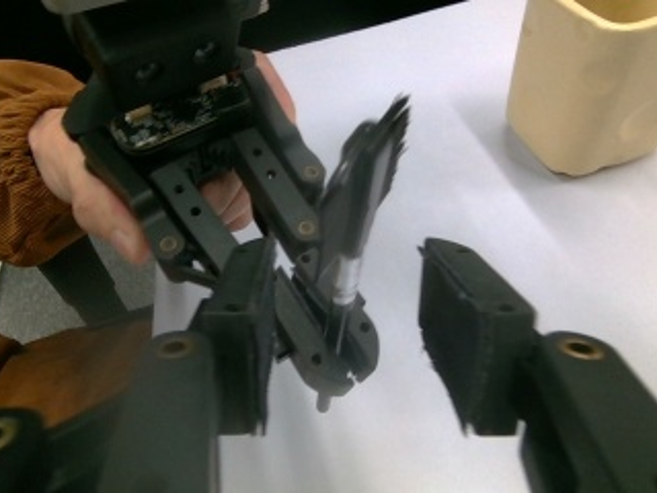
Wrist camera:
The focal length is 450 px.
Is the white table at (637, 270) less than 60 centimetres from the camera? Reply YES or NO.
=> YES
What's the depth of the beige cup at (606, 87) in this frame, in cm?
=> 24.6 centimetres
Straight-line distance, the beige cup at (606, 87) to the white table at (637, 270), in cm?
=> 10.6 centimetres
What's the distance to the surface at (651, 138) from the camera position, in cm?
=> 29.0 centimetres
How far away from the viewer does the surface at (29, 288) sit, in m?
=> 1.251 metres
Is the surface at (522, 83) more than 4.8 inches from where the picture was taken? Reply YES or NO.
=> YES
